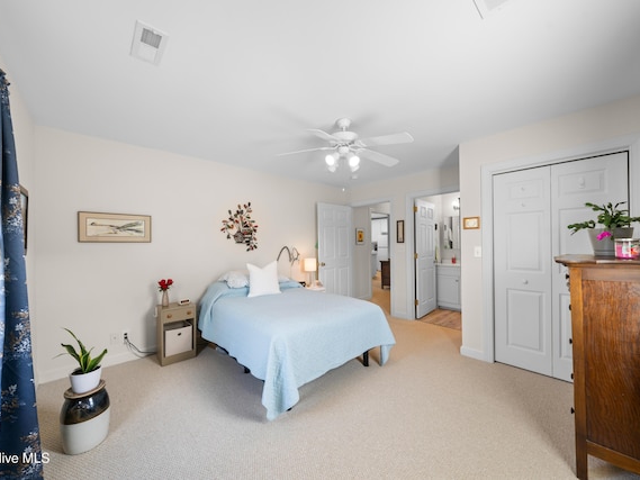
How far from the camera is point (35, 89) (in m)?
1.91

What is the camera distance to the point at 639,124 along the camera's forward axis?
7.49ft

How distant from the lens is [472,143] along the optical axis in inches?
123

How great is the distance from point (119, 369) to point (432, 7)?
152 inches

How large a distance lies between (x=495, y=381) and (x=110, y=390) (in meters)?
3.49

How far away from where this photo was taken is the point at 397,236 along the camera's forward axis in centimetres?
469

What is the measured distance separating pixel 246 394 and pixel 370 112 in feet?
8.79

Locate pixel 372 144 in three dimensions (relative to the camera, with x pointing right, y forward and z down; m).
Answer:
(0.44, 2.31, -0.81)

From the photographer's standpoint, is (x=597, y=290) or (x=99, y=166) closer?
(x=597, y=290)

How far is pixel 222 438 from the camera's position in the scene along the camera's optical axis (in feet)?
5.78

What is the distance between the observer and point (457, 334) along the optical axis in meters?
3.85

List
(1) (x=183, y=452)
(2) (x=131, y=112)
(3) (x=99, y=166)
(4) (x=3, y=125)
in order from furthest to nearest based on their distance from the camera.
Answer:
(3) (x=99, y=166)
(2) (x=131, y=112)
(1) (x=183, y=452)
(4) (x=3, y=125)

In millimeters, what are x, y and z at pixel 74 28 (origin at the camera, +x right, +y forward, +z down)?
(-1321, 1378, -1137)

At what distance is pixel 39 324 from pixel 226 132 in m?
2.57

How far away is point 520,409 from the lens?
84.6 inches

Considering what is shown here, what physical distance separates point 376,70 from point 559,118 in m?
2.03

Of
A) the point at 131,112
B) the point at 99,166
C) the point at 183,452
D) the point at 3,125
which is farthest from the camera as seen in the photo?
the point at 99,166

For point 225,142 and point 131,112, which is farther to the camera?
point 225,142

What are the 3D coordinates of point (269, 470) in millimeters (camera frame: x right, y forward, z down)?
(-295, 1530, 1325)

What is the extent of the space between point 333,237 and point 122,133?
3.47 m

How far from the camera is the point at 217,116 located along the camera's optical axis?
2383mm

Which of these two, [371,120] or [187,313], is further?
[187,313]

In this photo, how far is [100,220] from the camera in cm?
275
